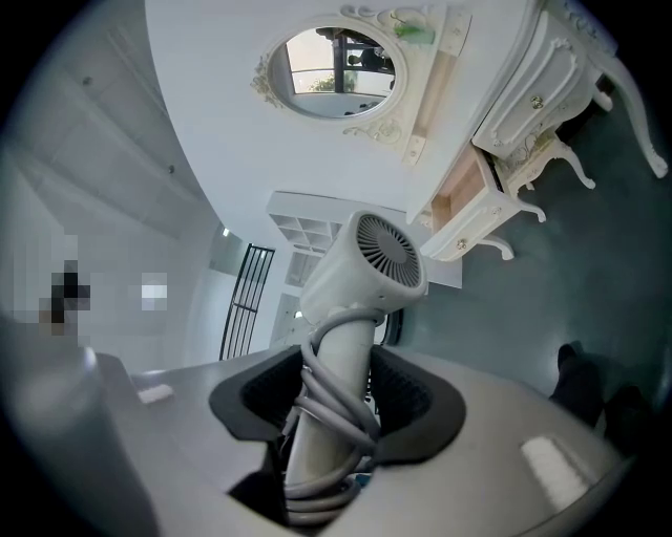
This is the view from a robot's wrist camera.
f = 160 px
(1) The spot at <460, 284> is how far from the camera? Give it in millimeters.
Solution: About 1188 mm.
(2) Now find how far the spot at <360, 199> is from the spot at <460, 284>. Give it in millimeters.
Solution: Around 1149 mm.
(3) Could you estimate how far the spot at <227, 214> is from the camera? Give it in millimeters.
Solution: 2085 mm.
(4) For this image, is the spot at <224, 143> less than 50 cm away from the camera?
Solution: no
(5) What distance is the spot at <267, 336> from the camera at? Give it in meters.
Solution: Somewhere near 3.000 m.
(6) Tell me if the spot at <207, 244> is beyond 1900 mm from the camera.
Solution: yes
